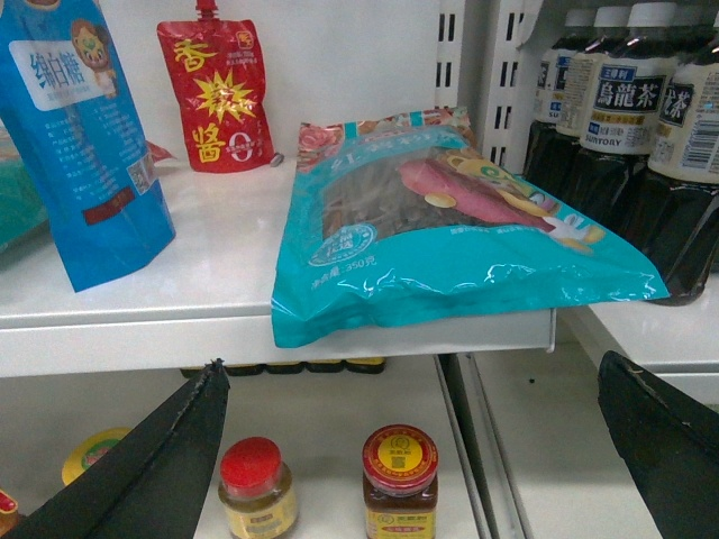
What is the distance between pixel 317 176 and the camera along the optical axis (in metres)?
0.41

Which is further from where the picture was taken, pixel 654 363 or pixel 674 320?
pixel 674 320

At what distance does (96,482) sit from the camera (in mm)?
65

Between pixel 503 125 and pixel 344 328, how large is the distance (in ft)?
1.41

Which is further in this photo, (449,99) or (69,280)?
(449,99)

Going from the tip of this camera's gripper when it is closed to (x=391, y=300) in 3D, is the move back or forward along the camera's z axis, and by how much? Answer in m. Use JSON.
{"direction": "forward", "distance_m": 0.134}

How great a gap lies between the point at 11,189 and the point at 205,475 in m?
0.33

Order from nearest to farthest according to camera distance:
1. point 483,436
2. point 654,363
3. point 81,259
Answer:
point 81,259 < point 654,363 < point 483,436

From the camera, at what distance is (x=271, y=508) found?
1.344 feet

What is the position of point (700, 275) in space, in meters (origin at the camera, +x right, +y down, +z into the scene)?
(0.255, -0.003, 0.342)

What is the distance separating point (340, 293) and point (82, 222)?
0.538 ft

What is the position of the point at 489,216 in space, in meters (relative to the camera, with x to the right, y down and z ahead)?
(0.072, -0.038, 0.269)

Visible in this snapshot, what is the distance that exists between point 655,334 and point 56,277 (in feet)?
1.38

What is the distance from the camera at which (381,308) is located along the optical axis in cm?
23.5

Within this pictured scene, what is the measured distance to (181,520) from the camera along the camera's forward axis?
79 millimetres

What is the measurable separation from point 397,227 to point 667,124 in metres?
0.22

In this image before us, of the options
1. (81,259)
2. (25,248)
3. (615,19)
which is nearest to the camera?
(81,259)

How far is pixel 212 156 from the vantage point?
49.6 cm

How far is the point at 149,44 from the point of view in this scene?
487 mm

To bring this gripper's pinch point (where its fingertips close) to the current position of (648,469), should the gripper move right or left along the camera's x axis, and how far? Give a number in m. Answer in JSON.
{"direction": "right", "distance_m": 0.045}

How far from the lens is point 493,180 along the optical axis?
340 mm

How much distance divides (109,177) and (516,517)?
1.608ft

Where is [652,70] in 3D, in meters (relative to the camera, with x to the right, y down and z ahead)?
(0.218, -0.162, 0.343)

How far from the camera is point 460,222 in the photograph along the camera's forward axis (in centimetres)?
26.1

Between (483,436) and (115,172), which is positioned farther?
(483,436)

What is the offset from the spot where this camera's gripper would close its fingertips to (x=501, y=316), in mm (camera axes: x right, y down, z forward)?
(63, -3, 143)

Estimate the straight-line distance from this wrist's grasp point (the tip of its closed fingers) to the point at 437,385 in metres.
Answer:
0.57
